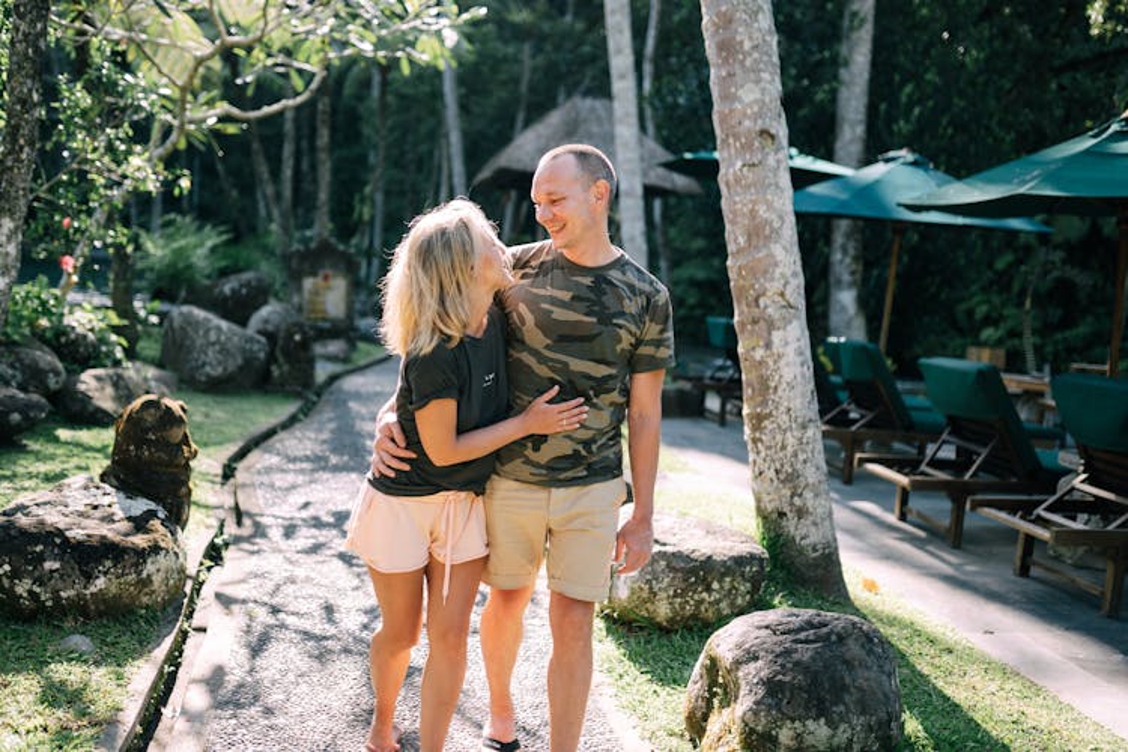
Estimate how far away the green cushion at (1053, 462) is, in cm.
649.6
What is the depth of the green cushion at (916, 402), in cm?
905.5
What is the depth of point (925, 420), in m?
8.062
